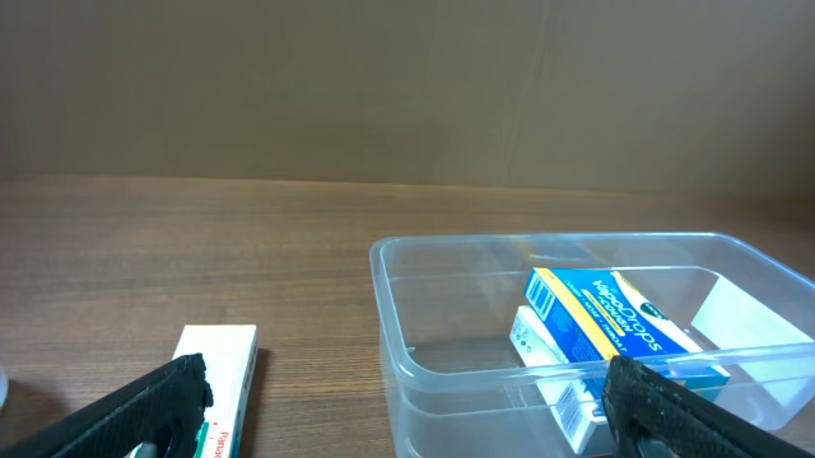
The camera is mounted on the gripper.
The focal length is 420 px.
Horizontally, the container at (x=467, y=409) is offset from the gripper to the right.
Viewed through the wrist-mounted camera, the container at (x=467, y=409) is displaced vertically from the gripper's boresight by 10.3 cm down.
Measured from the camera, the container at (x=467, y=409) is 21.1 cm away.
